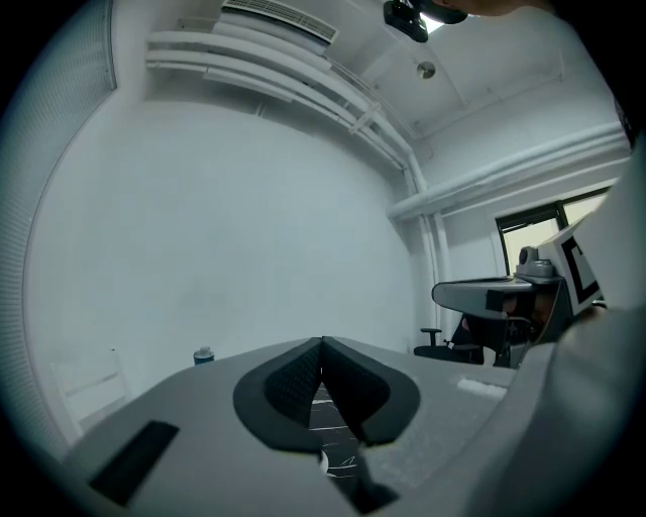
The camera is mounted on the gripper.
Operator: Camera-to-point at column 245, row 231 range? Use m.
Robot: 0.83 meters
Operator: How far into the scene is the point at column 333, row 184, counting from the camera? Use m.
Robot: 1.36 meters
Operator: Now find how far the point at column 449, row 345 is from the point at column 370, row 139. Use m.
Robot: 2.55 meters
Operator: What's the camera depth reading for the point at column 262, row 163? Use m.
Robot: 0.96 meters
Operator: Are the camera and the point at column 281, row 324 less than 0.5 meters apart? Answer yes or no.
Robot: no
